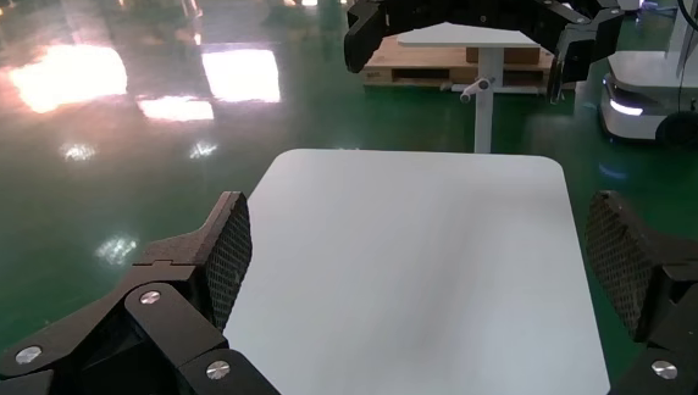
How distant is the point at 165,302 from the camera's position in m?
0.11

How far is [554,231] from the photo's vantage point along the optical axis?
2.503ft

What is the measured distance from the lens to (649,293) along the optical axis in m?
0.12

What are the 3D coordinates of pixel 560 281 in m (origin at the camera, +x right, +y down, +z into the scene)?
(0.277, 0.109, 0.683)

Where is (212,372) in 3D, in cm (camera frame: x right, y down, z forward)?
(-2.2, 2.9, 9.0)

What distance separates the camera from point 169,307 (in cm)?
10.7

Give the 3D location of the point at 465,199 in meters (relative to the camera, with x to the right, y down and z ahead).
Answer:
(0.184, 0.003, 0.829)

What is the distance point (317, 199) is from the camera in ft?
2.75

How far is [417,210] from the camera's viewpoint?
2.657ft

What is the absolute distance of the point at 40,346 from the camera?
0.329 ft

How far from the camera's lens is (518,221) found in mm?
782

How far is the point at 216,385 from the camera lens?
0.09 m
